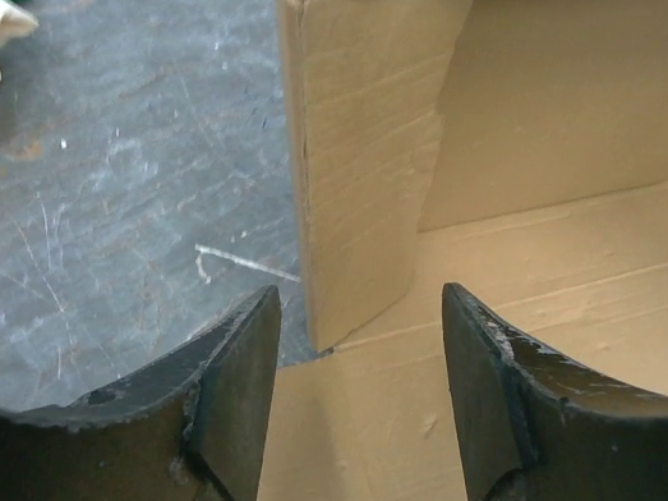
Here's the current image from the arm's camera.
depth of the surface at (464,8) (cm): 13.6
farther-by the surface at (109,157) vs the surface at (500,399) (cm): 23.7
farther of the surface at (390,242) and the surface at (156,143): surface at (156,143)
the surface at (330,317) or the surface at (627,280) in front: surface at (330,317)
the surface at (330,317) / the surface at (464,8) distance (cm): 14.4
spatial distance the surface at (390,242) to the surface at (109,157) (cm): 20.4
